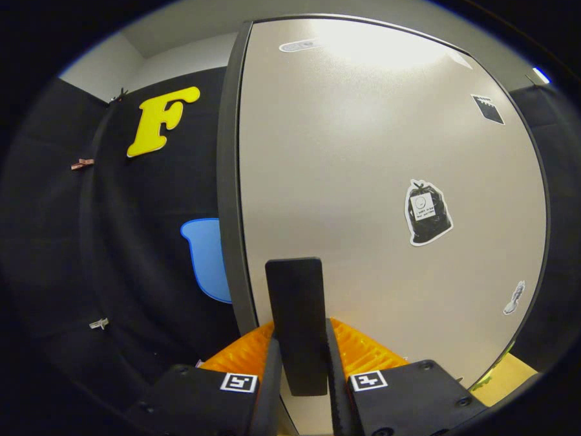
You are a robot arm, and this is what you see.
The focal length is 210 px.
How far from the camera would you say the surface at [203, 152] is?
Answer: about 64.4 cm
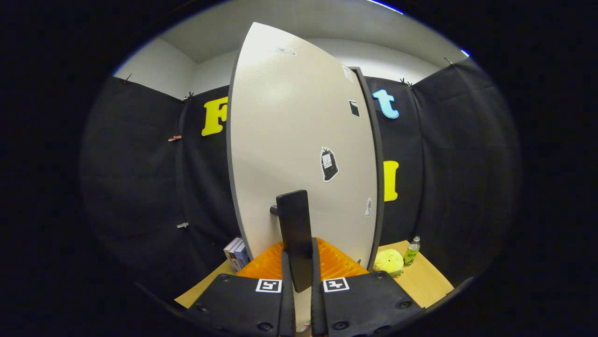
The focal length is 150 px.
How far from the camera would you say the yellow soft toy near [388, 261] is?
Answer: about 53.6 cm
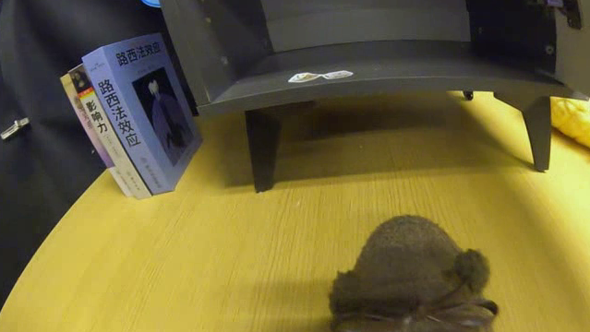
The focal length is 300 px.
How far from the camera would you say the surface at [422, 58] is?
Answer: about 29.3 cm
